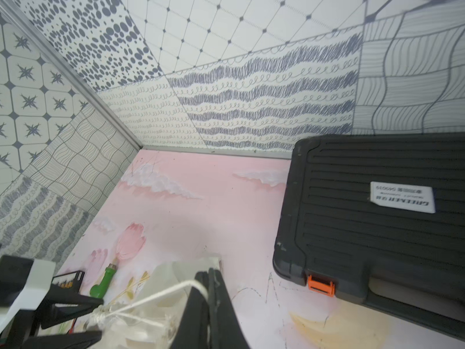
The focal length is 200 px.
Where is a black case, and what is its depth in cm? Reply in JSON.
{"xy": [382, 247], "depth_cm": 27.4}
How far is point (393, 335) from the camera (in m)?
0.278
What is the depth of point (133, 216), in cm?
65.7
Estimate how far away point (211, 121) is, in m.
0.582
